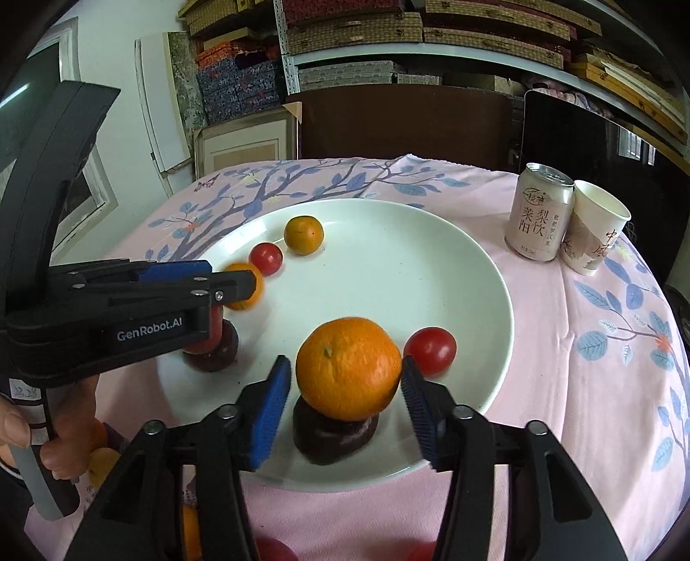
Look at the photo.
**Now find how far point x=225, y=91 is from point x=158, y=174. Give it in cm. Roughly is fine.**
55 cm

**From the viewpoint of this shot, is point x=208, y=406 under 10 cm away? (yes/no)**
no

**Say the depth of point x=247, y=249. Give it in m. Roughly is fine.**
0.25 m

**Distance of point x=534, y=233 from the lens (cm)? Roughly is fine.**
20 cm

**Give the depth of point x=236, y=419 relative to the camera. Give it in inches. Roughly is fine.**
3 in

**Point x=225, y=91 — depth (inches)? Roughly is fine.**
38 in

